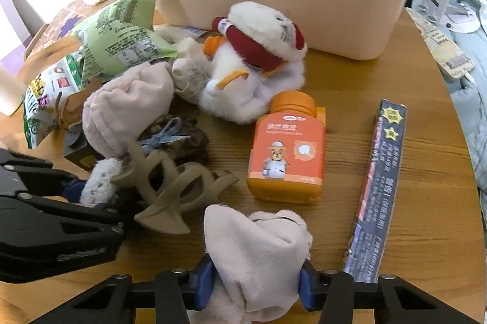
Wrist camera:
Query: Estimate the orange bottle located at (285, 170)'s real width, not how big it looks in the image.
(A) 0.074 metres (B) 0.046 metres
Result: (B) 0.046 metres
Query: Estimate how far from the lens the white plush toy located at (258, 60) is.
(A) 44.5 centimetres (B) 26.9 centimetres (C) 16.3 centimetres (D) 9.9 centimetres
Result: (C) 16.3 centimetres
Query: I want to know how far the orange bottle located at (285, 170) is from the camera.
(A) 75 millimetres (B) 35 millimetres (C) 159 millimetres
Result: (C) 159 millimetres
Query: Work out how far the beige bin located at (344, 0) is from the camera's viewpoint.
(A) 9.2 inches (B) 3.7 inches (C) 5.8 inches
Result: (C) 5.8 inches
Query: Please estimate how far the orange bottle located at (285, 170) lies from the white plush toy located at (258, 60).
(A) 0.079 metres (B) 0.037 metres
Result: (A) 0.079 metres
